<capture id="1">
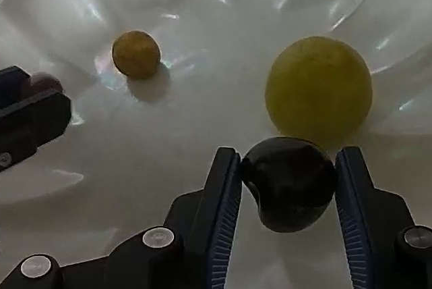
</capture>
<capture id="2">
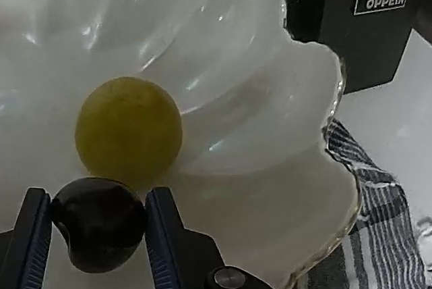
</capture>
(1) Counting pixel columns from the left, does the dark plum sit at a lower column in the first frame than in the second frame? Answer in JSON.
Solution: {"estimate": "no"}
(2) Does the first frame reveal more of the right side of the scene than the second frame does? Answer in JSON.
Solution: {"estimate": "no"}
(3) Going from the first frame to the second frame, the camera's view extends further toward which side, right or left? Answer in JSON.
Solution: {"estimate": "right"}
